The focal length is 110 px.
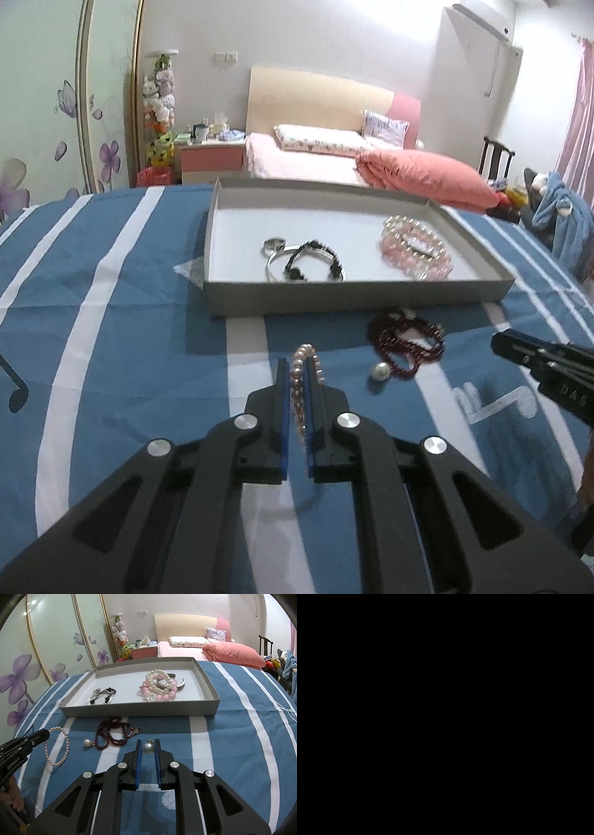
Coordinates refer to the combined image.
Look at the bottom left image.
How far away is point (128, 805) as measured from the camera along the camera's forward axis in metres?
0.101

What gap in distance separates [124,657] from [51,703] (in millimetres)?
1908

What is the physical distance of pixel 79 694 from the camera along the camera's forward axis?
0.908 feet

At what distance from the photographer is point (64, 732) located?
0.643ft

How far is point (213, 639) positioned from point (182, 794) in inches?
87.53

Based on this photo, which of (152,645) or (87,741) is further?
(152,645)

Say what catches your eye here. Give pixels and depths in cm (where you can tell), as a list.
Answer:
- pink quilt (232,653): 77.4 cm
- grey tray (141,709): 17.9 cm
- silver bangle (103,697)
- bracelet (61,744)
- flowered wardrobe (27,668)
- dark red bead necklace (113,733)

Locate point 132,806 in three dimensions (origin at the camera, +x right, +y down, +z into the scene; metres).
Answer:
(-0.018, 0.107, 0.100)

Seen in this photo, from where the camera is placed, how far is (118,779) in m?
0.064

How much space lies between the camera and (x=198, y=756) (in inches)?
5.23

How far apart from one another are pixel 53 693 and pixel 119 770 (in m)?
0.514

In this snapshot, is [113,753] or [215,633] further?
[215,633]

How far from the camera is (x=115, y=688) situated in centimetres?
27.6

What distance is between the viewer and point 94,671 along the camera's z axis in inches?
13.51

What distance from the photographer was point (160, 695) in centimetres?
21.1

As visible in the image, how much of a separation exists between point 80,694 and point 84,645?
1.415 metres

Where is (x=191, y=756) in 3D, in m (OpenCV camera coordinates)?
(0.056, 0.054, 0.135)

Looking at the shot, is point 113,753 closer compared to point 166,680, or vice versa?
point 113,753
